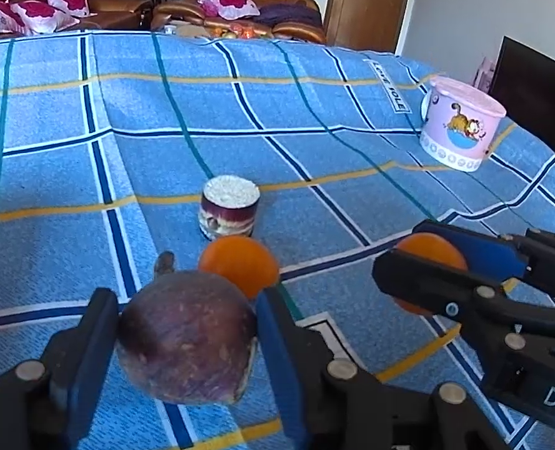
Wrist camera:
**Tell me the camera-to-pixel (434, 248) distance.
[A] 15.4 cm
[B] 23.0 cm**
[A]

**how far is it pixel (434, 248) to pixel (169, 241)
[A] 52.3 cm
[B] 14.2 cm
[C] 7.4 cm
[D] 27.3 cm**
[B]

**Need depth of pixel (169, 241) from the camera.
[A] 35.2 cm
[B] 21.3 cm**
[B]

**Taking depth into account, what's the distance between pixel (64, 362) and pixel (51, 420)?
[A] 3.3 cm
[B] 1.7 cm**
[B]

